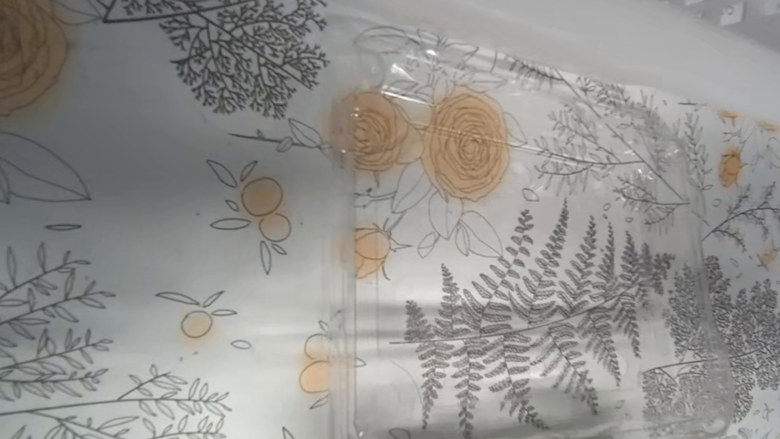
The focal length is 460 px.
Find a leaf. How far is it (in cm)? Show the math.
Location: (44, 180)
Opposite edges: (20, 196), (45, 148)
Span in pixels = √((45 - 20)² + (196 - 148)²) = 54 px
True span ≈ 1.4 cm
Distance = focal length · true span / span in pixels = 460 · 1.4 / 54 = 11.9 cm
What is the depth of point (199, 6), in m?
0.136
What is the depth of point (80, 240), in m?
0.128
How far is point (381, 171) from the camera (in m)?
0.167
